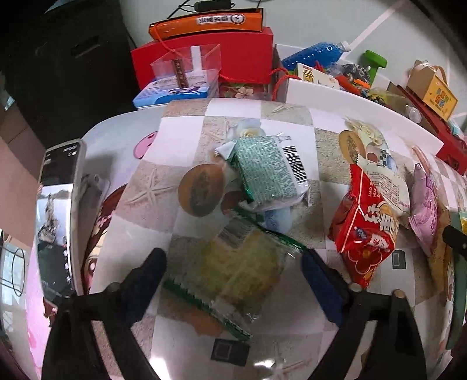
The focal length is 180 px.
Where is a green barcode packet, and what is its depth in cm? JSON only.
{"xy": [268, 172], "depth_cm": 12.7}
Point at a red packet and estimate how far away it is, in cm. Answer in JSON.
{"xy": [365, 234], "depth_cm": 8.4}
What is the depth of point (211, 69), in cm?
24.2
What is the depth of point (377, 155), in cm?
16.4
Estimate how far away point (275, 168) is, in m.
0.129
